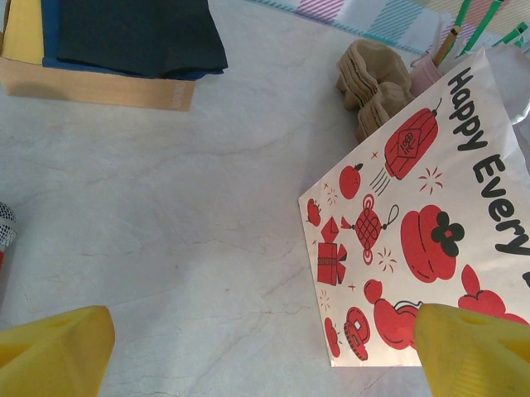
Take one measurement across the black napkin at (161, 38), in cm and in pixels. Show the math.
True span: about 18.5 cm
Edges: (60, 38), (219, 38)
Span in pixels = 219 - 60 = 159 px
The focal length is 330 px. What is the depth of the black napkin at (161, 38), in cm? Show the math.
Depth = focal length * true span / span in pixels = 330 * 18.5 / 159 = 38.4 cm
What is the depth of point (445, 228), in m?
0.224
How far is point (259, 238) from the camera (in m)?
0.399
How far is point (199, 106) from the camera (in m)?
0.454
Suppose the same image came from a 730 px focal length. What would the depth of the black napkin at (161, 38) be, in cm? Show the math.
Depth = focal length * true span / span in pixels = 730 * 18.5 / 159 = 84.9 cm
